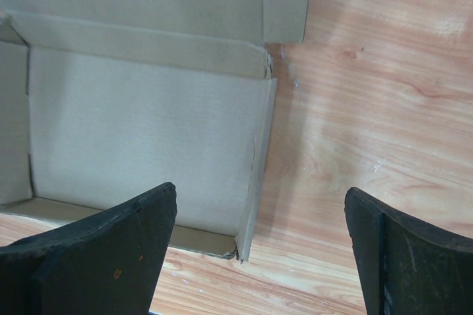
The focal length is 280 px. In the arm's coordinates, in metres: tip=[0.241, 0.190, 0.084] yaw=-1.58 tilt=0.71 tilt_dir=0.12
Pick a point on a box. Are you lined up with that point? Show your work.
Box: at (135, 82)
Spot straight below the gripper: (274, 163)
Gap right in the image ≈ -0.108 m
Gap up in the image ≈ 0.063 m
Image right, in the arm's axes = (cos(yaw), sin(yaw)) = (cos(-1.58), sin(-1.58)) = (-0.009, -1.000)
Image up, in the arm's axes = (-sin(yaw), cos(yaw)) = (1.000, -0.009)
Move = gap right × image right + gap up × image up = -0.108 × (-0.009, -1.000) + 0.063 × (1.000, -0.009) = (0.064, 0.107) m
New position = tip + move = (0.241, 0.190) + (0.064, 0.107) = (0.305, 0.297) m
Length of the move = √(0.064² + 0.107²) = 0.125 m
Lined up (within 0.02 m)? 0.125 ≥ 0.02, so no
